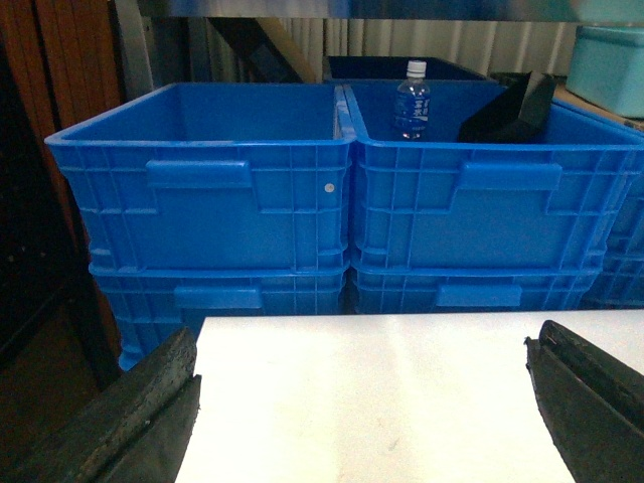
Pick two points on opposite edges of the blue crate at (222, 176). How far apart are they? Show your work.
Actual size ≈ 29.2 cm
Edges: (64, 175), (347, 178)
Apparent size = √((347 − 64)² + (178 − 175)²) = 283 px
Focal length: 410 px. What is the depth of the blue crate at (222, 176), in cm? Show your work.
Distance = focal length × actual size / apparent size = 410 × 29.2 / 283 = 42.3 cm
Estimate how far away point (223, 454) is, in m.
0.34
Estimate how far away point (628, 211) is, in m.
0.50
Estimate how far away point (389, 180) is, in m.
0.43
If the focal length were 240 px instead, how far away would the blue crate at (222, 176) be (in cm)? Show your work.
Distance = focal length × actual size / apparent size = 240 × 29.2 / 283 = 24.8 cm
